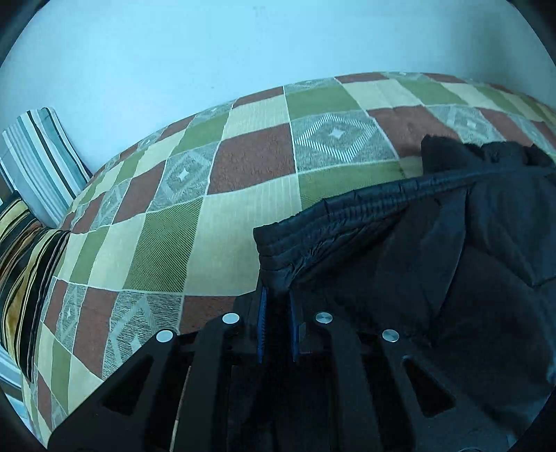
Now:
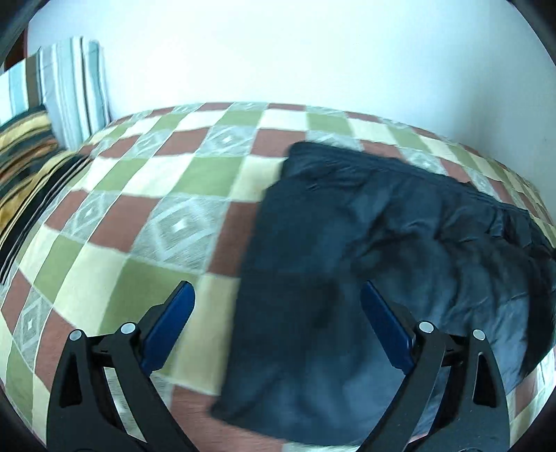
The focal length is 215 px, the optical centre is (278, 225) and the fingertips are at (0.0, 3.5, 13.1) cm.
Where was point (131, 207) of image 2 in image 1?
[95, 309]
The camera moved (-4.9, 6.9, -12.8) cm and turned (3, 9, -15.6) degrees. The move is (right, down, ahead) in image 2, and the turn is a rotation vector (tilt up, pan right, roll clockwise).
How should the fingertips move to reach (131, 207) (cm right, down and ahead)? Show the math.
Same point in image 1: (95, 309)
Lens distortion: too large to triangulate
Depth by eye ≈ 25.5 cm
Right of the camera ≈ -21.0 cm
Down from the camera ≈ -2.6 cm
Offset = (right, down, depth) - fingertips = (-21.0, -2.6, 25.5) - (0.0, 3.5, 13.1) = (-21.0, -6.1, 12.4) cm
Would the fingertips close on that exact spot? no
